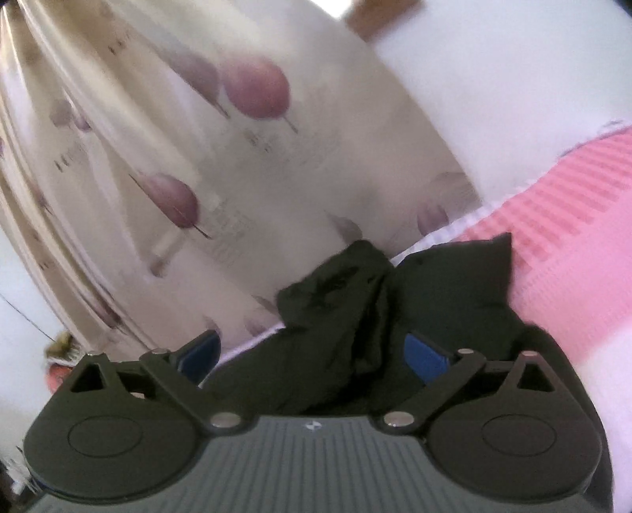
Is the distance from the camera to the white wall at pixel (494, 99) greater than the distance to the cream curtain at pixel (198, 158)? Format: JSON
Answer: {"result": false}
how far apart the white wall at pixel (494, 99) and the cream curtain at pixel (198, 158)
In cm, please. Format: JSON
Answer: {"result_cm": 50.1}
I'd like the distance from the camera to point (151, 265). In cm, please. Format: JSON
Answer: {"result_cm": 71.5}
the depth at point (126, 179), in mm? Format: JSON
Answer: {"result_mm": 587}
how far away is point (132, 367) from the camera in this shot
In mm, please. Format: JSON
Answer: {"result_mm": 75}
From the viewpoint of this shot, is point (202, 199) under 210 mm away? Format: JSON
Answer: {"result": false}
